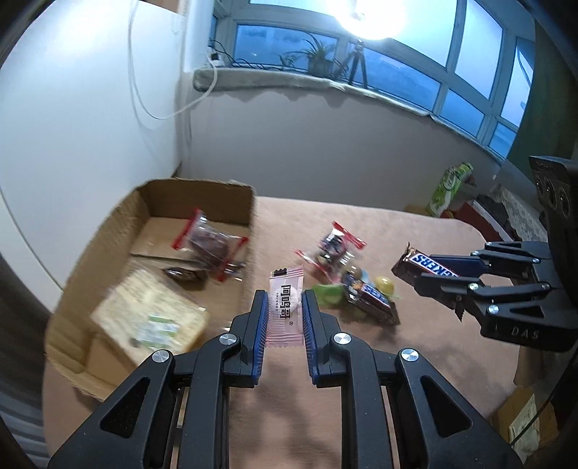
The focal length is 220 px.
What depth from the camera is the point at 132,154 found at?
1.178 ft

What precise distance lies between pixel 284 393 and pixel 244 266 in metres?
0.147

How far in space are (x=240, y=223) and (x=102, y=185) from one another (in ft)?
0.850

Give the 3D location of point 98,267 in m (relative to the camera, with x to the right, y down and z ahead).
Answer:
(-0.201, 0.030, 0.176)

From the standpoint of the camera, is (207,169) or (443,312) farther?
(207,169)

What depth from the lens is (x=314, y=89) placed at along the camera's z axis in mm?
575

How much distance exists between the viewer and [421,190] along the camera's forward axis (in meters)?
0.880

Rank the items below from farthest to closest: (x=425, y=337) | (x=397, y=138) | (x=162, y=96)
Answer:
(x=397, y=138)
(x=162, y=96)
(x=425, y=337)

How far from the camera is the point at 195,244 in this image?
0.225 m

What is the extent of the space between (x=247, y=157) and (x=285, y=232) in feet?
1.687

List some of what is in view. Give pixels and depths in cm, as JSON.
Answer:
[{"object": "pink sachet", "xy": [285, 303], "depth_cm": 12.0}, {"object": "pale flat pack", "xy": [151, 314], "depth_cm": 15.4}, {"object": "red-ended packet", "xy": [207, 239], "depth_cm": 22.7}, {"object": "worktop", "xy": [426, 231], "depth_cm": 38.0}, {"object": "cardboard box", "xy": [164, 239], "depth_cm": 26.2}]

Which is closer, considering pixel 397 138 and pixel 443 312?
pixel 443 312

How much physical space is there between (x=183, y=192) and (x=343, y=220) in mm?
246

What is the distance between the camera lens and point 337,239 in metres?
0.281

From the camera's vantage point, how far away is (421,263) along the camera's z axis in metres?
0.150

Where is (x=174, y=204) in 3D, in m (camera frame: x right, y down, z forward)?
(-0.155, -0.050, 0.283)

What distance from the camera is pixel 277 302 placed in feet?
0.396

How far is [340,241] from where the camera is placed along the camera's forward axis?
27.9 cm
